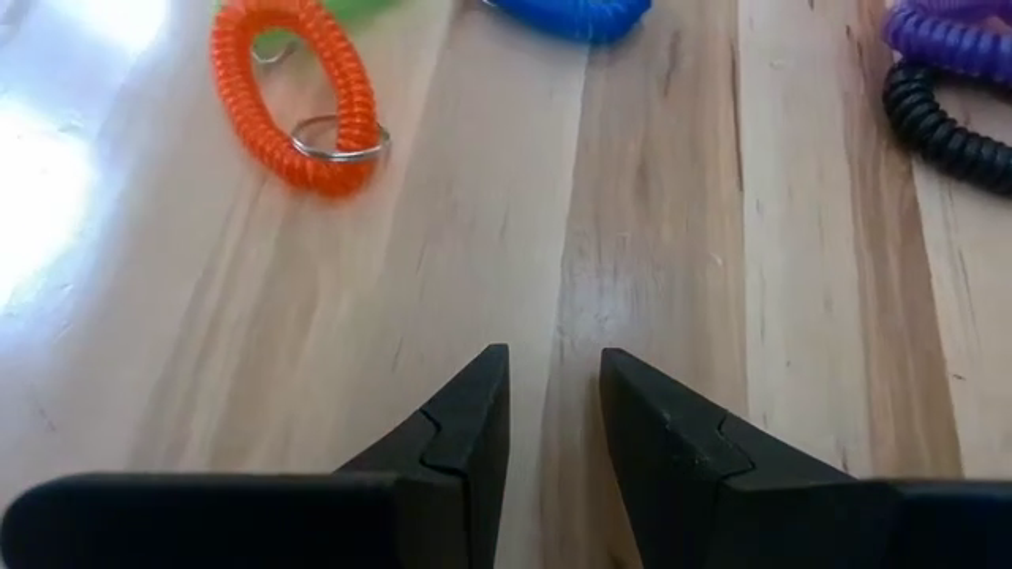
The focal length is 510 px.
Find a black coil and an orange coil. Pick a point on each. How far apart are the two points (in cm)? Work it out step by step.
Black coil: pixel (965, 152), depth: about 12.6 cm
Orange coil: pixel (313, 179), depth: about 13.0 cm
Offset in the image plane: about 16.3 cm
Depth offset = 13.0 - 12.6 = 0.4 cm
Straight-line distance = sqrt(offset in the image plane^2 + depth offset^2) = sqrt(16.3^2 + 0.4^2) = 16.3 cm
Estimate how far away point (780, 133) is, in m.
0.140
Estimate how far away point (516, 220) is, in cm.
13.2
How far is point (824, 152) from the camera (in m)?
0.137
